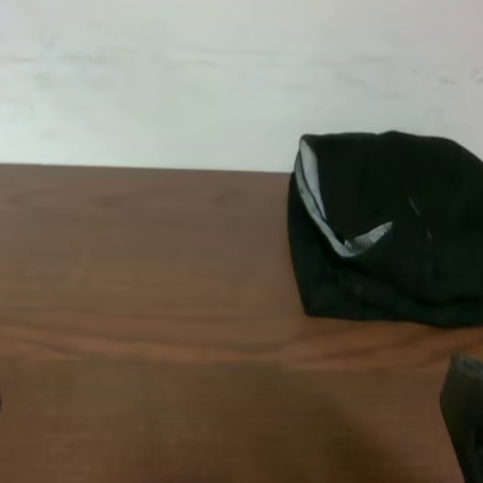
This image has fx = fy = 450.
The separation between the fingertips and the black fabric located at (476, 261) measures 37.7 centimeters.
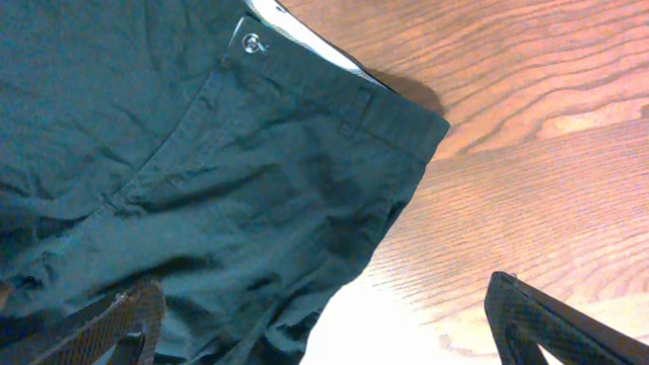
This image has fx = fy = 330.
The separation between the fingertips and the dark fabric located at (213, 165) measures 24.4 centimeters.
